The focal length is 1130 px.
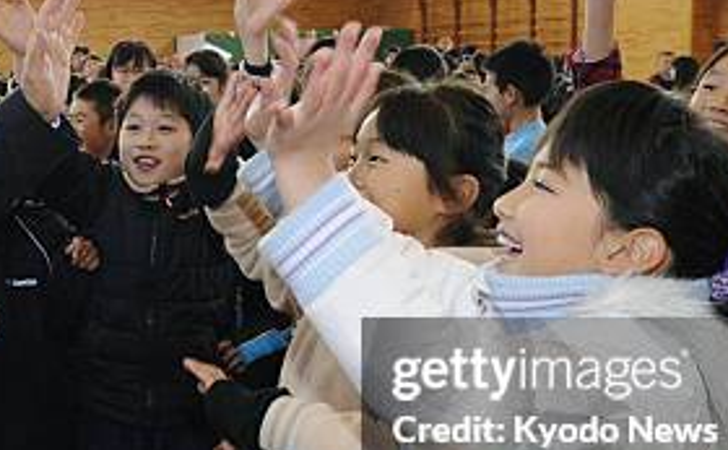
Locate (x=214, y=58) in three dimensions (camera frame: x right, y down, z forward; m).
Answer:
(-0.73, -0.81, 5.47)

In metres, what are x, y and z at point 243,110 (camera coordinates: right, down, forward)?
(-0.20, -0.19, 1.89)

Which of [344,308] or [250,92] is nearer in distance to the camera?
[344,308]

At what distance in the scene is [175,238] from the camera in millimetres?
2885

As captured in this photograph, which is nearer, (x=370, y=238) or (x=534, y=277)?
(x=370, y=238)

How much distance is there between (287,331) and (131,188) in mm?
565

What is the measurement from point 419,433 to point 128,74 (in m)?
4.98

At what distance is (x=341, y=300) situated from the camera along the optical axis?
1.20 m

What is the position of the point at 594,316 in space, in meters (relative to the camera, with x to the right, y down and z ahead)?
(0.26, 0.11, 1.36)

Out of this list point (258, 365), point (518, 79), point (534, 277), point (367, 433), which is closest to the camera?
point (534, 277)

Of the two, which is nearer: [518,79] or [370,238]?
[370,238]

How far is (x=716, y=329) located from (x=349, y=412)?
31.6 inches

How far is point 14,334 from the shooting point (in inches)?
117

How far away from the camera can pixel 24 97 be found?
1.87m

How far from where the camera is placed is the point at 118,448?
2.85m

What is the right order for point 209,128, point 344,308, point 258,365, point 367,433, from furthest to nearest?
point 258,365 > point 209,128 > point 367,433 > point 344,308

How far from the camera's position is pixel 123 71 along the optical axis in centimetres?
602

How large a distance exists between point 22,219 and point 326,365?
123cm

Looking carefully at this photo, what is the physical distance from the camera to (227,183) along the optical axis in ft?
8.01

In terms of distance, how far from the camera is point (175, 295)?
288 cm

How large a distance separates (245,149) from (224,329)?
55cm

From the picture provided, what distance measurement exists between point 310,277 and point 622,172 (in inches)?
19.6

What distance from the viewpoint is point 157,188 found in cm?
293
